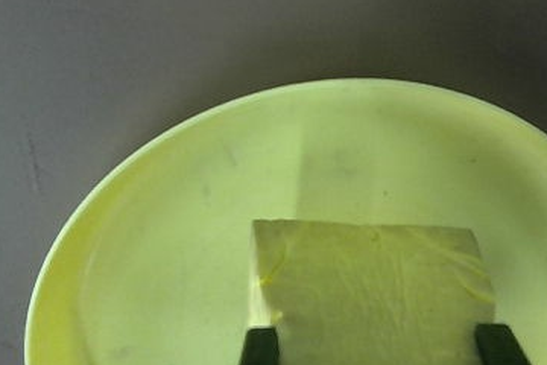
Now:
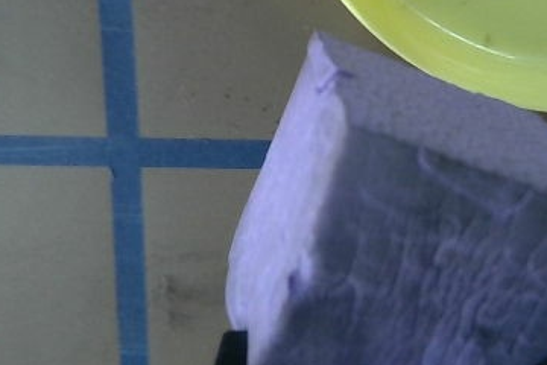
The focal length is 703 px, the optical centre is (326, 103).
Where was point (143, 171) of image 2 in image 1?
out of view
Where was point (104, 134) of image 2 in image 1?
out of view
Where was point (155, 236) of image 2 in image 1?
out of view
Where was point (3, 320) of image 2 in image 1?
out of view
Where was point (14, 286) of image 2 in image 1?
out of view
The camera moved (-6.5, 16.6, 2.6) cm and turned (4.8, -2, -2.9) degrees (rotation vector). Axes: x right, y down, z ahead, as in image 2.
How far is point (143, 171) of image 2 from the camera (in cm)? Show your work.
Same point in image 1: out of view, so can't triangulate
Estimated depth ≈ 22.9 cm
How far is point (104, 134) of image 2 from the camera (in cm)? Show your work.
Same point in image 1: out of view, so can't triangulate
Estimated depth ≈ 22.4 cm
